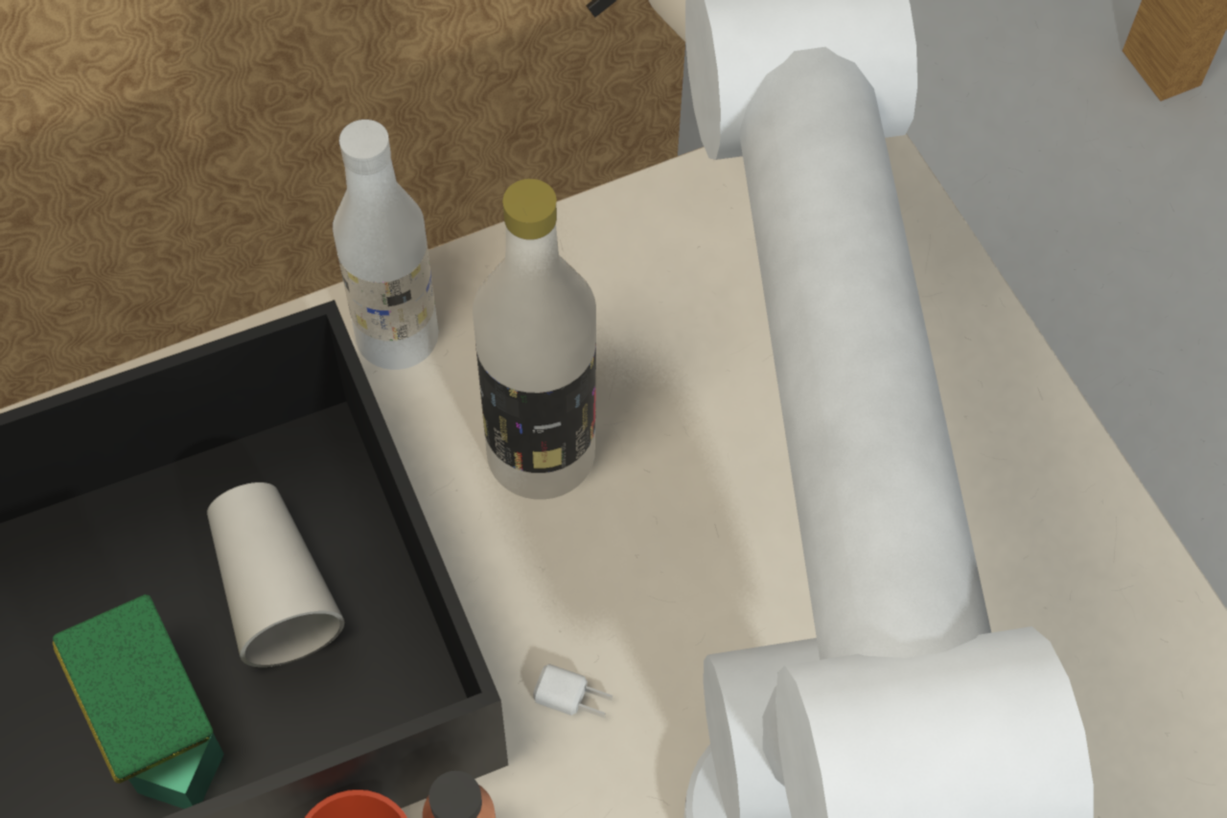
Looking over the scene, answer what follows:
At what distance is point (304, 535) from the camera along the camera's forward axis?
50.15 inches

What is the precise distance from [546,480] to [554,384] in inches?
5.04

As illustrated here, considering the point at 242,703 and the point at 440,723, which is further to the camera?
the point at 242,703

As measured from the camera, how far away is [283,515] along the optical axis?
122.5cm

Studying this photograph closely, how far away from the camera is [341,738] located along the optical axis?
1204 millimetres

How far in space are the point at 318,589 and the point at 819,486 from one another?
46.5 centimetres

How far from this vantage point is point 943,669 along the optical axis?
0.754 meters

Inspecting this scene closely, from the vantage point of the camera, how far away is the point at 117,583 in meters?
1.255

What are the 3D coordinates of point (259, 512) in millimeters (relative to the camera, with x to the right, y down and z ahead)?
(-230, 67, 1215)

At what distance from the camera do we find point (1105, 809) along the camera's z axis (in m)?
1.191

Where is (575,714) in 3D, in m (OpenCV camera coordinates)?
(-0.025, 0.198, 1.218)

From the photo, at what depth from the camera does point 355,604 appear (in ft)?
4.100

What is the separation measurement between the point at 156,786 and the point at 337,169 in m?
0.803

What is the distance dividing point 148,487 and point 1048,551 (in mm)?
619

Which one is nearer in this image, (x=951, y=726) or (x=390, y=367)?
(x=951, y=726)

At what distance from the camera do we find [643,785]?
1.195m

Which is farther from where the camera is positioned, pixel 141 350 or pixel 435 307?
pixel 141 350
